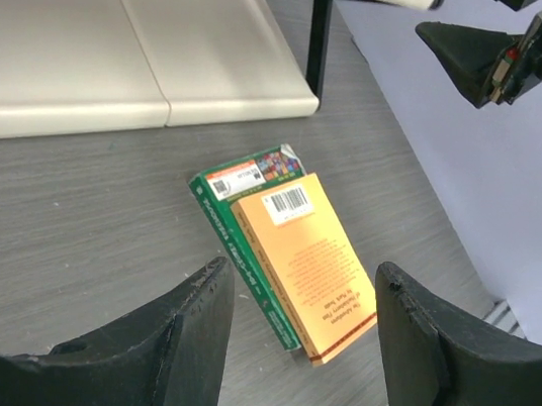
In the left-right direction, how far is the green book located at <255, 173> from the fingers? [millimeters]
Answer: Left 56 mm.
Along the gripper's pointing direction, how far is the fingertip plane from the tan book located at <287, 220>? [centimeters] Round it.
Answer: 20 cm.
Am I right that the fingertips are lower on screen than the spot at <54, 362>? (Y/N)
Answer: N.
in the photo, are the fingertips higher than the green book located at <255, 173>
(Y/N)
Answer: N.
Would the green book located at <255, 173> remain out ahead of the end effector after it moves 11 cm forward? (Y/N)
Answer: Y.
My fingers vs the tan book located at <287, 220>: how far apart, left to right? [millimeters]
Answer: Left 20 mm.
